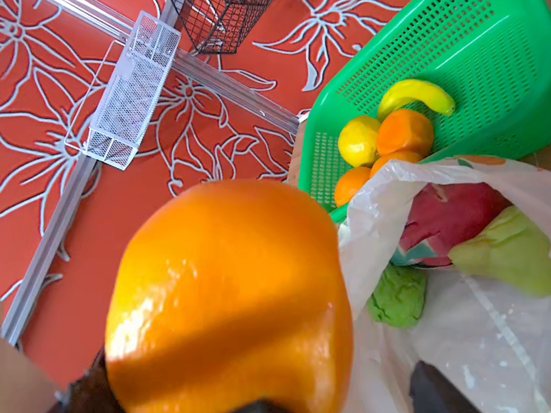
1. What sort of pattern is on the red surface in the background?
It has large flowers drawn in pale outlines.
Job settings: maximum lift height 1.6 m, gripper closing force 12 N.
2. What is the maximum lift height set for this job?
1.6 m
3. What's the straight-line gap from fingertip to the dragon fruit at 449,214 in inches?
12.6 inches.
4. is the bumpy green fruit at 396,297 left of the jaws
Nope.
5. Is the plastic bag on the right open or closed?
The plastic bag is open, with fruit visible inside it.
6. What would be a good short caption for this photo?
Gripper holding an orange fruit near a bag
